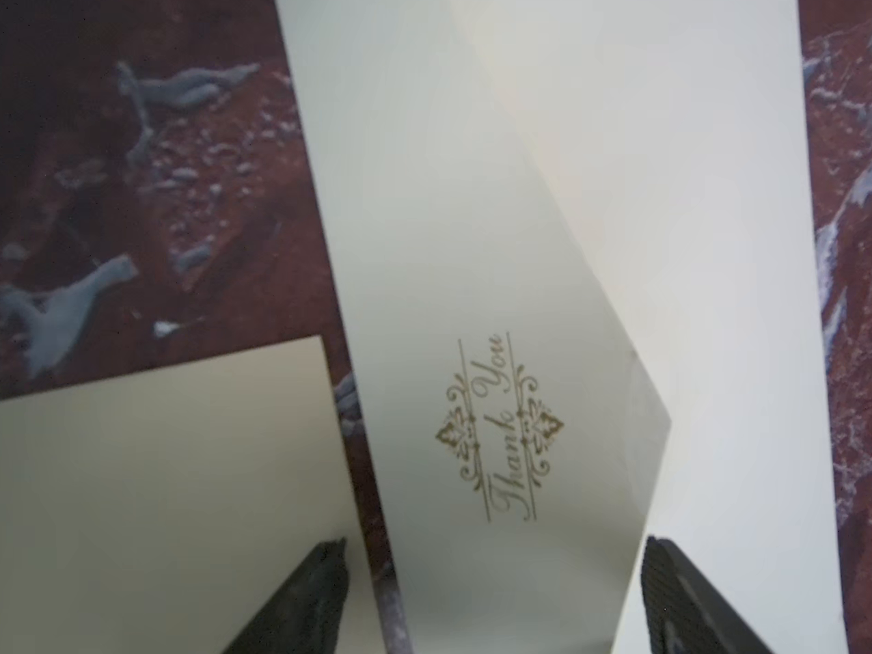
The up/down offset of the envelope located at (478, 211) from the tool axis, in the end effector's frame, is 6.0cm up.
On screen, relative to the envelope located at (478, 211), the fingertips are lower.
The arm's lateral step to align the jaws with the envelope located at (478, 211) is 0.3cm to the left.
